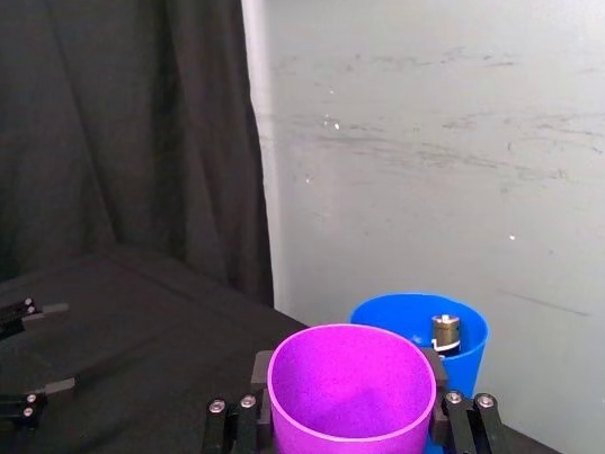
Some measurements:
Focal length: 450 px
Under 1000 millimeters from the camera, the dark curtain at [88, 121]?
Yes
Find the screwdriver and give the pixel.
I can't tell, because I don't see any screwdriver.
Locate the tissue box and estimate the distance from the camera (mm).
I can't answer that: there isn't a tissue box in the photo.
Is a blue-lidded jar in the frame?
No
